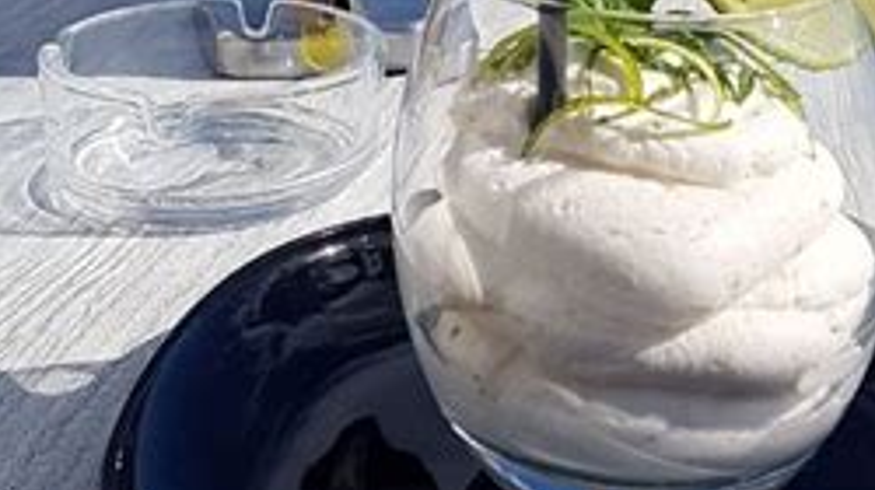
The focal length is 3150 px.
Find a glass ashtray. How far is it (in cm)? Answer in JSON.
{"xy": [201, 117], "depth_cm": 80.9}
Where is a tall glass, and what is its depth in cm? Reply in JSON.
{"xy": [642, 239], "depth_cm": 54.7}
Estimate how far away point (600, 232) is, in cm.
54.7
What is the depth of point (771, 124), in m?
0.567
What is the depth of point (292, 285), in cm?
67.9
